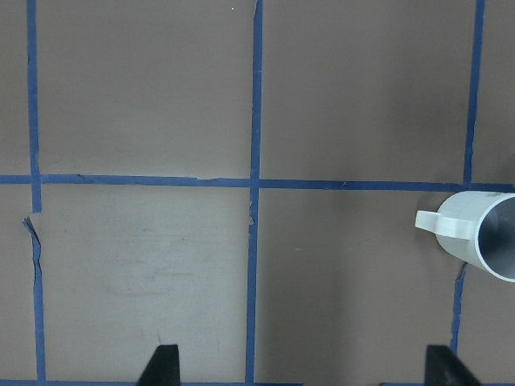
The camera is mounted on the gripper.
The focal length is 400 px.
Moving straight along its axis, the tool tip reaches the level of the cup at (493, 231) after 296 mm.
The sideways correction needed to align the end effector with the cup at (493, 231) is 242 mm to the right.
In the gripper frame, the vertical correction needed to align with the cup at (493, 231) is 3 mm up.
